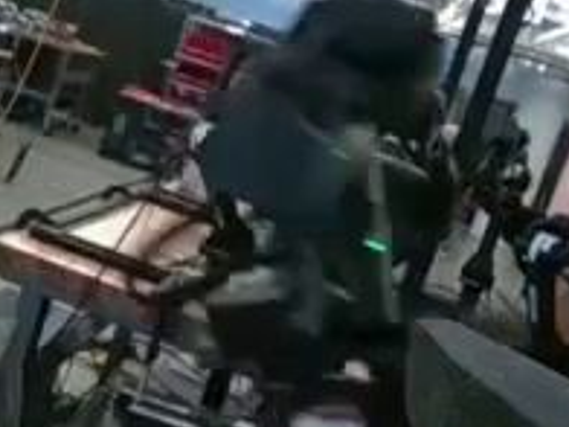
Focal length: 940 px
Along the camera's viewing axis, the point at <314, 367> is 0.493 m out.
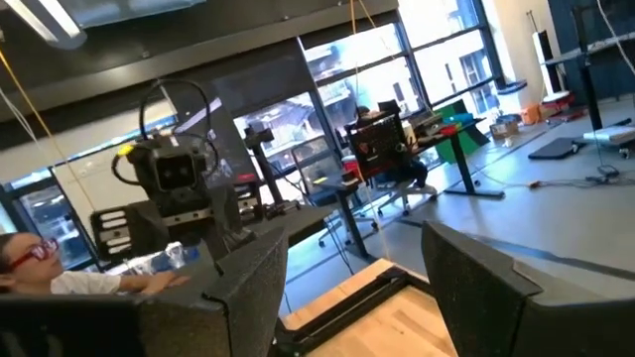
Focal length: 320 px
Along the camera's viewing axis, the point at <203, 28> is 3.494 m out.
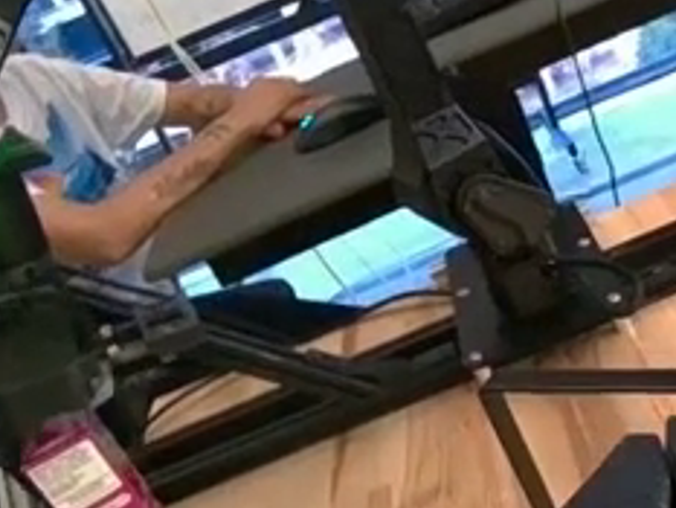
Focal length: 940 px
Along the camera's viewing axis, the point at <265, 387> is 0.836 m out.
